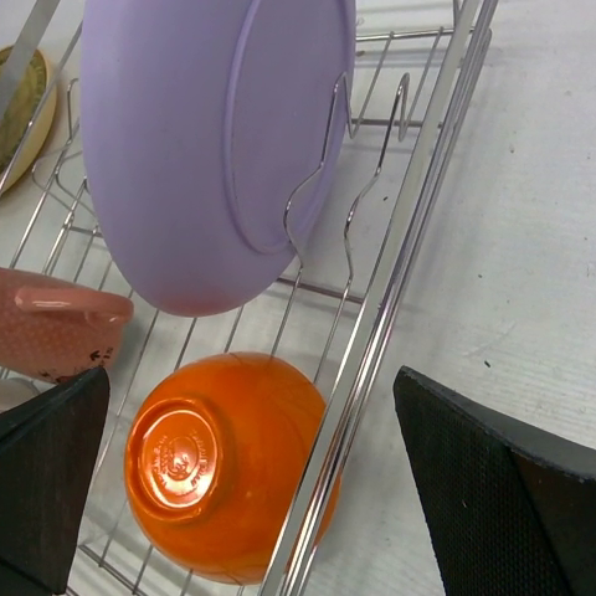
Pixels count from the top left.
Question: Pretend the robot grabs the pink mug and brings it to the lavender plate @ (207, 96). Does the gripper carry it left or right in the frame?
1: right 2: left
Answer: 1

Question: To get to the lavender plate @ (207, 96), what vertical direction in the photo does the pink mug need to move in?
1: down 2: up
Answer: 2

Question: Would advancing the gripper 1 inch along its pointing direction carry the fingertips beyond the point level with the lavender plate @ (207, 96)?
1: Yes 2: No
Answer: 2

Question: Which is true of the pink mug compared with the lavender plate @ (207, 96): it is farther from the camera, or it is closer to the camera?
1: farther 2: closer
Answer: 1

